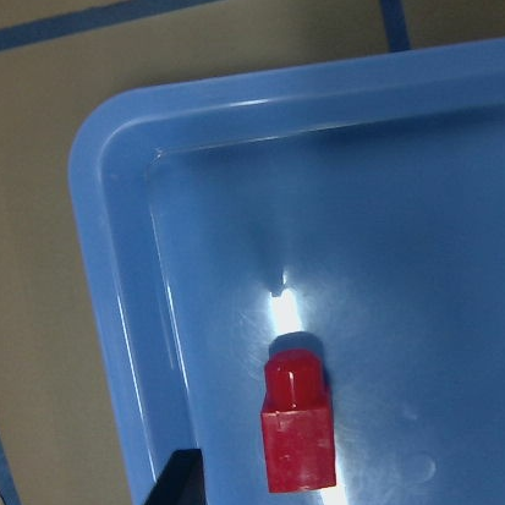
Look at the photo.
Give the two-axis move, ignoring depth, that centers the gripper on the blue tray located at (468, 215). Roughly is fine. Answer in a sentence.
Correction is 5 cm right and 6 cm up.

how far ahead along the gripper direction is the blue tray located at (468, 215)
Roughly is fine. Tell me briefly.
12 cm or so.

